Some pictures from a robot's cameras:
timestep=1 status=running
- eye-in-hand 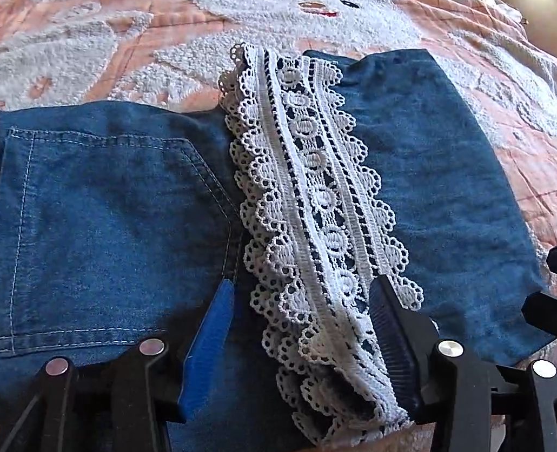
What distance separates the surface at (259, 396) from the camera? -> Approx. 10.9 cm
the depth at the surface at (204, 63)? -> Approx. 22.8 cm
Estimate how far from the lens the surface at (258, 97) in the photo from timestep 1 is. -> Approx. 16.5 cm
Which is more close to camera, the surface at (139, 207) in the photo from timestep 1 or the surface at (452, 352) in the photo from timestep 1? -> The surface at (452, 352) in the photo from timestep 1
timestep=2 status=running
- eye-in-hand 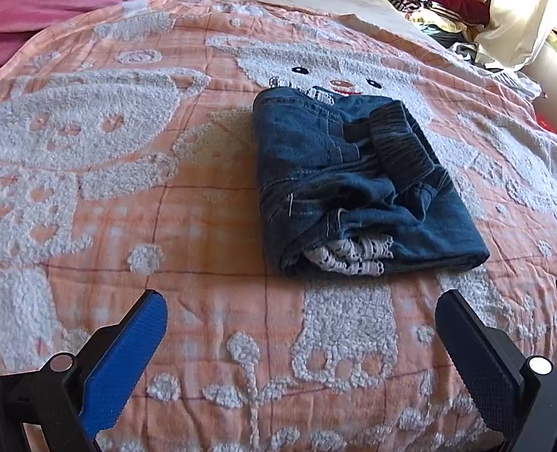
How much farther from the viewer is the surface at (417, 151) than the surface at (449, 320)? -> Approx. 11.3 cm
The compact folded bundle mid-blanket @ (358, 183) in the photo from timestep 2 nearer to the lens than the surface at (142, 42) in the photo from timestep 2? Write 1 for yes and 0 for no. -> 1
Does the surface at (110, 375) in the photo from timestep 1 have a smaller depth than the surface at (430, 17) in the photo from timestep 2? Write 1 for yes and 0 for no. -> 1
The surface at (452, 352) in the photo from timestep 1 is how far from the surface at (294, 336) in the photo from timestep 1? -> Approx. 6.3 cm
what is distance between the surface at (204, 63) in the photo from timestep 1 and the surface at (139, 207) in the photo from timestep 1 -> Approx. 14.5 cm
